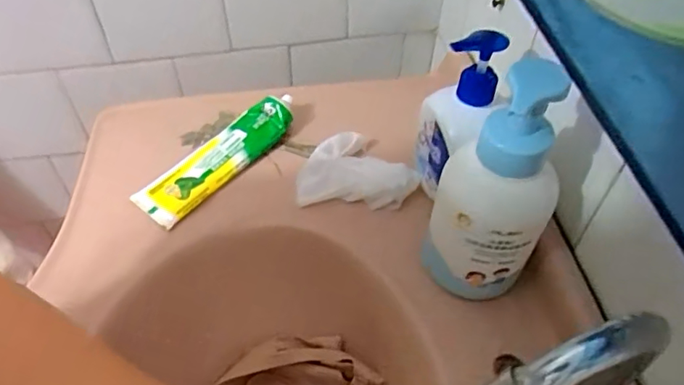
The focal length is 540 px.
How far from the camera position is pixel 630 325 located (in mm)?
227

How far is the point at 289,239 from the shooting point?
19.82 inches

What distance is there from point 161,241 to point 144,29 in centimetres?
34.3

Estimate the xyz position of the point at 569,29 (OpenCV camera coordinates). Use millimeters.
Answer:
(90, -65, 227)

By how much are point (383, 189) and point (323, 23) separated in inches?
11.30

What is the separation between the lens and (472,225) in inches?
15.53

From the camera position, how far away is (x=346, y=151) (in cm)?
54.5

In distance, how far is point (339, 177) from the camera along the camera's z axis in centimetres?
52.2

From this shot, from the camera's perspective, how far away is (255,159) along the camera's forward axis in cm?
55.1

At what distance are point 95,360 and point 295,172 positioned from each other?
27.9cm

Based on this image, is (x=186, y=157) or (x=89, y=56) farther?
(x=89, y=56)

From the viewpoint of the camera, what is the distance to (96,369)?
0.308 m

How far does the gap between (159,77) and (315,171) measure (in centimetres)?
29.5

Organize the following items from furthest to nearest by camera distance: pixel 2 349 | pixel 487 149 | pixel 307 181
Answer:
pixel 307 181 > pixel 487 149 > pixel 2 349

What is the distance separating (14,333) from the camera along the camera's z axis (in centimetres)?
28.8

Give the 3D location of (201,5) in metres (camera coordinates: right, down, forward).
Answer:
(-0.173, -0.229, 0.655)

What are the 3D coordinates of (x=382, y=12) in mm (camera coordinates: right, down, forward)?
(48, -219, 672)

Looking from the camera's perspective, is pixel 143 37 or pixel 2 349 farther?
pixel 143 37

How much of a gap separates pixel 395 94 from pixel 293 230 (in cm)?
22.3

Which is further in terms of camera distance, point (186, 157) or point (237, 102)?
point (237, 102)

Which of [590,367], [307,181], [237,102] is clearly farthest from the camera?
[237,102]

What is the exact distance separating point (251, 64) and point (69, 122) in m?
0.270
